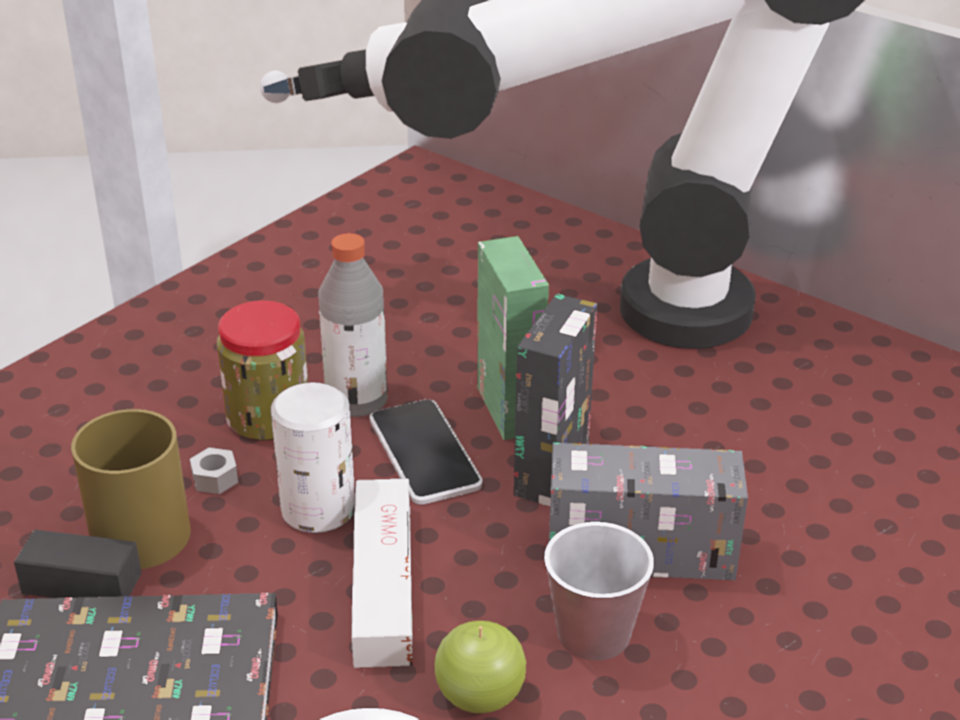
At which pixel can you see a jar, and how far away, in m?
[259,363], 1.318 m

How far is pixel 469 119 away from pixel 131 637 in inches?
22.31

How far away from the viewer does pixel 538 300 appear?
1296 mm

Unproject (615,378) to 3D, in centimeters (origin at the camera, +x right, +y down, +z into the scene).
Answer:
(13.8, 1.9, 146.2)

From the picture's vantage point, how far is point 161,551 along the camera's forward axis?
4.038 feet

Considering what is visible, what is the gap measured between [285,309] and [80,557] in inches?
12.12

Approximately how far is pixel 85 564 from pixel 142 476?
8.7 centimetres

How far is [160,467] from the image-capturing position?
1.188 m

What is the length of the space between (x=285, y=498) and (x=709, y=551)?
0.369 metres

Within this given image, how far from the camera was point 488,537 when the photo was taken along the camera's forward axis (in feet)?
4.156

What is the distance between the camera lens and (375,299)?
1346 mm

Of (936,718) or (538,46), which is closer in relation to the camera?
(936,718)

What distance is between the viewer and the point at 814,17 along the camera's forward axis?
1289 mm

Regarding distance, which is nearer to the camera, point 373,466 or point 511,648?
point 511,648

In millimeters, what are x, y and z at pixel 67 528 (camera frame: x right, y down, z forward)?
(-366, 150, 1274)

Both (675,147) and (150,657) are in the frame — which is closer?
(150,657)

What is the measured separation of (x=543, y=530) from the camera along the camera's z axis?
1275mm

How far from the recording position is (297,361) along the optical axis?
1.342 meters
